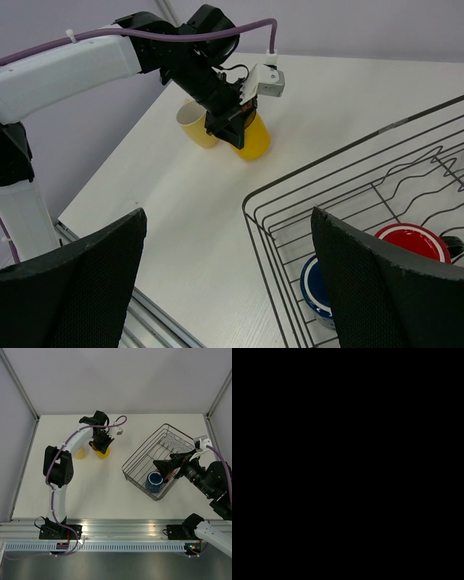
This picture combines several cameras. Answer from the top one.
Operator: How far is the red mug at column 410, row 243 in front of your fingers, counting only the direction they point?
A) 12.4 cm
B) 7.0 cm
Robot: B)
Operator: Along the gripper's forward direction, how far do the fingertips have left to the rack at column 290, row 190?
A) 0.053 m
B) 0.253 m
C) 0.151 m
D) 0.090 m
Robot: B)
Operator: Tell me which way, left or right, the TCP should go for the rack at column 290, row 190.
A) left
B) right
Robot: B)
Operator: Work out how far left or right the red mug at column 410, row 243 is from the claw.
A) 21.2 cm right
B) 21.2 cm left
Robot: A)
